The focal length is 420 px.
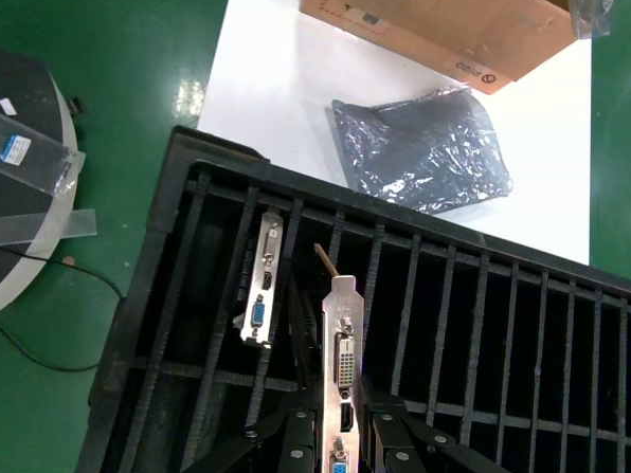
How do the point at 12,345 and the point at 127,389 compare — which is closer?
the point at 127,389

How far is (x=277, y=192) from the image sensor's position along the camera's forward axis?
34.4 cm

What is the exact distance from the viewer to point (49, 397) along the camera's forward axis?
1.01 metres

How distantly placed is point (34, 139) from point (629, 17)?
2.54 meters

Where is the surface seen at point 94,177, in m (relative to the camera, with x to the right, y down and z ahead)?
(-0.571, -0.154, 1.068)

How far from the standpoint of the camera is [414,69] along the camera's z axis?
0.59 m

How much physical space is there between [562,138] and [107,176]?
1029 mm

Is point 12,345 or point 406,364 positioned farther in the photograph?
point 12,345

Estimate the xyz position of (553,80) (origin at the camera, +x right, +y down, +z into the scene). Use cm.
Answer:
(38.6, -25.3, 66.3)

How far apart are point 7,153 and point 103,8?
0.58 m

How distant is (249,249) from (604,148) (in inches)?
79.07

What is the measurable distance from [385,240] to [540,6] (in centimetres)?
32.3

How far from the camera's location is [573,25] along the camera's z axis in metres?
0.33

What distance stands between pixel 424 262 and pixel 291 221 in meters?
0.15

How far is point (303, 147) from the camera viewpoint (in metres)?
0.52

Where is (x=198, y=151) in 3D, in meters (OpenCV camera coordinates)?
(-0.085, -0.062, 0.302)

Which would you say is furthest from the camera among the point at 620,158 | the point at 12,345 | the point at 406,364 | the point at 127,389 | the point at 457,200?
the point at 620,158

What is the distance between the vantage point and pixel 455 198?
53.9cm

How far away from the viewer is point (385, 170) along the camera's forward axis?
51.5 cm

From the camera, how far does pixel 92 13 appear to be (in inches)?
44.09

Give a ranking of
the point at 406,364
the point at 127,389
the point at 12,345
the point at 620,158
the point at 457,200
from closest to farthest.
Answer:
the point at 127,389 < the point at 406,364 < the point at 457,200 < the point at 12,345 < the point at 620,158

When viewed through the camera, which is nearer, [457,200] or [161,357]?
[161,357]

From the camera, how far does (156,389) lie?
1.047ft
